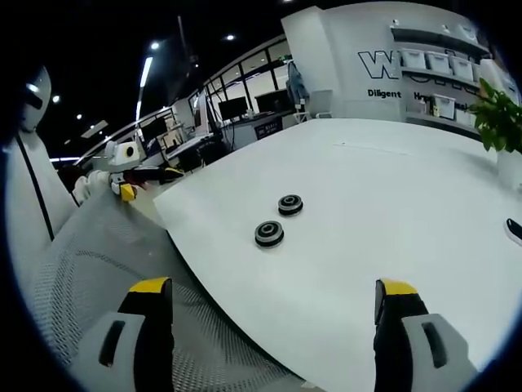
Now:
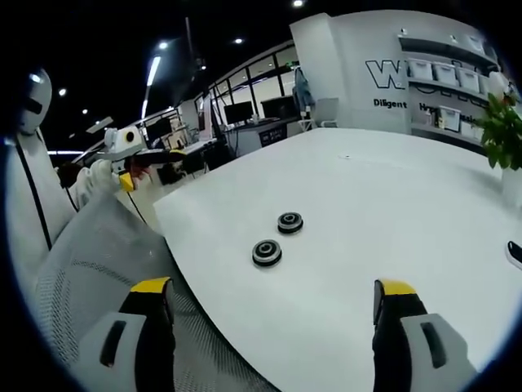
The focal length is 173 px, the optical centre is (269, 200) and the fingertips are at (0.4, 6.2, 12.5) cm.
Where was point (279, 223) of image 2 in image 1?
[279, 205]
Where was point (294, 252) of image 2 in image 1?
[295, 233]
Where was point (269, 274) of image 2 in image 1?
[272, 255]
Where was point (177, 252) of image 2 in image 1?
[180, 242]
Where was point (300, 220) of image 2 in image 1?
[300, 202]
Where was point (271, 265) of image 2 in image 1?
[273, 245]
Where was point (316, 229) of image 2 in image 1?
[315, 209]
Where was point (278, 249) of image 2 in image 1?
[280, 229]
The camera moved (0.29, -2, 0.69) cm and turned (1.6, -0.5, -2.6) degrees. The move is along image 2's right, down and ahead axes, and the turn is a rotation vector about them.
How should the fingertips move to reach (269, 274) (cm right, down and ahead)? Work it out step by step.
In image 1: (272, 255)
Lens distortion: too large to triangulate
Estimated depth ≈ 22.1 cm
Right of the camera ≈ 0.0 cm
Down from the camera ≈ 10.1 cm
Offset = (right, down, depth) - fingertips = (0.0, 10.1, 22.1) - (0.4, 6.2, 12.5) = (-0.4, 3.9, 9.6) cm
Would the fingertips close on that exact spot? no
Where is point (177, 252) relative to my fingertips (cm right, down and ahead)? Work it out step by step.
In image 1: (180, 242)
Lens distortion: too large to triangulate
Estimated depth ≈ 29.6 cm
Right of the camera ≈ -18.2 cm
Down from the camera ≈ 10.3 cm
Offset = (right, down, depth) - fingertips = (-18.2, 10.3, 29.6) - (0.4, 6.2, 12.5) = (-18.6, 4.1, 17.1) cm
Would the fingertips close on that exact spot? no
